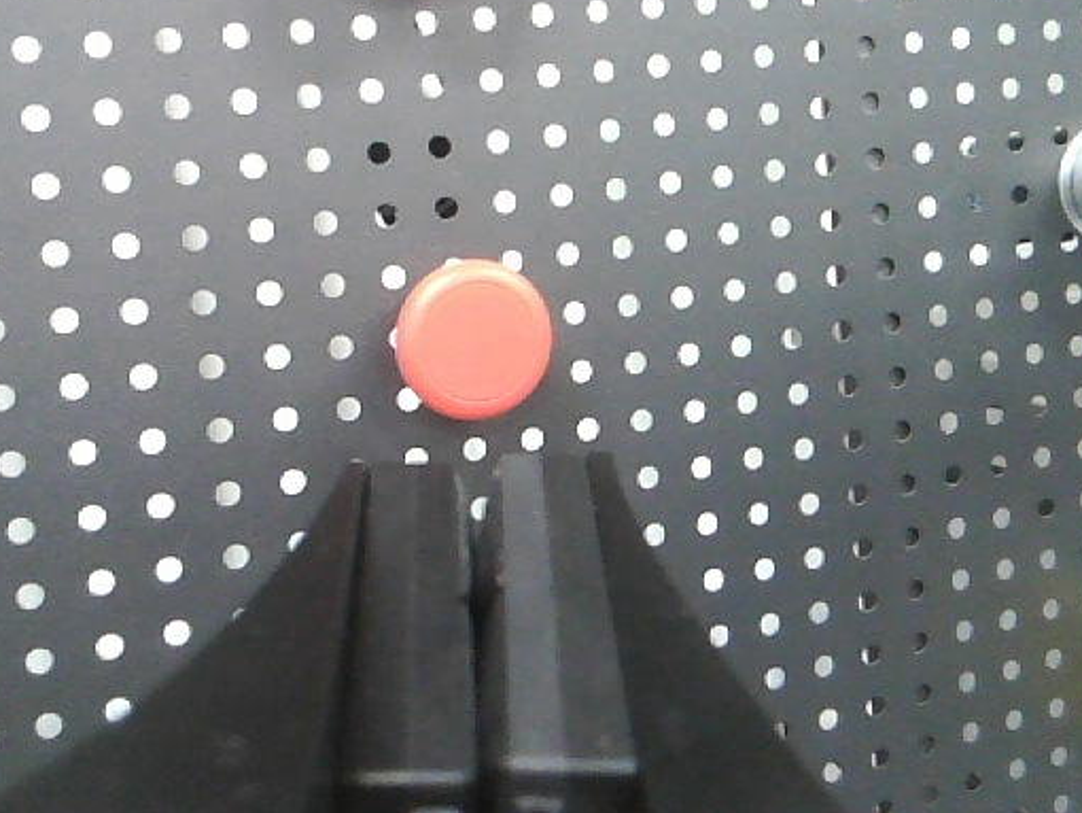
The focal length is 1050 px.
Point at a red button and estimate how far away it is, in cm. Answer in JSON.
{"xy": [472, 338], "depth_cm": 25.5}
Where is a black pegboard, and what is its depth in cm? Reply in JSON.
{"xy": [760, 68], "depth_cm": 28.9}
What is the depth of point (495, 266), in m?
0.258
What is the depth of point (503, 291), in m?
0.257
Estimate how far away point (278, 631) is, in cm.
8.1
